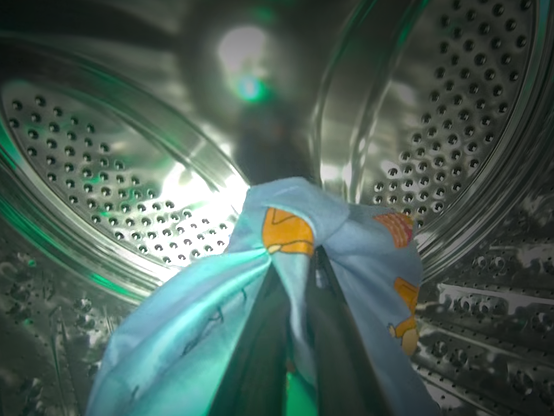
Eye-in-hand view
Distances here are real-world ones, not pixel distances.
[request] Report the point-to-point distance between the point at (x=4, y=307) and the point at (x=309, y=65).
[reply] 31.3 cm
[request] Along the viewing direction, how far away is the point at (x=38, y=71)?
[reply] 25.5 cm
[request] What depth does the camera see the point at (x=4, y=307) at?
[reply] 25.4 cm
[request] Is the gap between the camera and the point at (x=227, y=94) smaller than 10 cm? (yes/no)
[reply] No
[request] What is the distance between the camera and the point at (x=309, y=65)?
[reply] 23.6 cm
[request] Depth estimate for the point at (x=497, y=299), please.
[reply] 23.9 cm
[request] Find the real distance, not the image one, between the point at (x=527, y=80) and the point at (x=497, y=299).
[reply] 19.2 cm
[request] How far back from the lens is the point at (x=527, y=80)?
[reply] 23.0 cm
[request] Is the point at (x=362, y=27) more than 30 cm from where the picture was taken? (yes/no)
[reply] No
